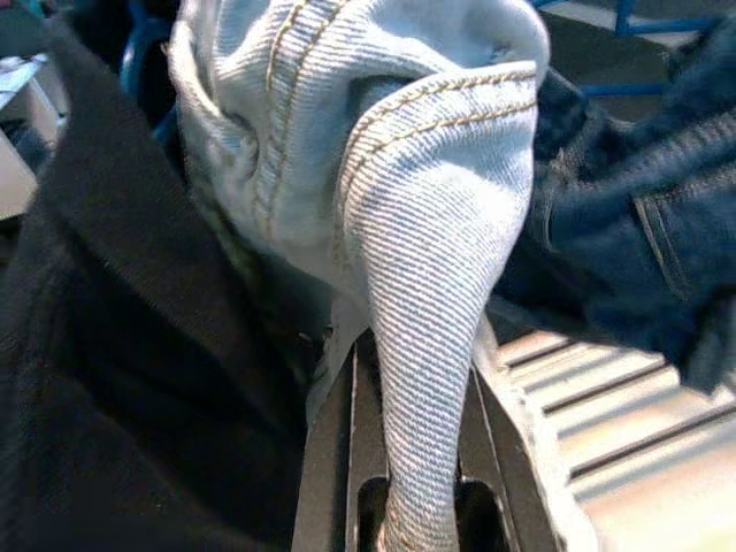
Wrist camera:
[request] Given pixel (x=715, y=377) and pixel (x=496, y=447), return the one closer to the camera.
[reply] Pixel (x=496, y=447).
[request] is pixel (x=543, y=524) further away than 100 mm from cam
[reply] No.
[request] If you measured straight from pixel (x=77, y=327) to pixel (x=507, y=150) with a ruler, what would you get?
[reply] 98 mm.
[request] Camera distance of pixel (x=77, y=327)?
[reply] 105 mm.
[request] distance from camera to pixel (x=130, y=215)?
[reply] 107 mm.
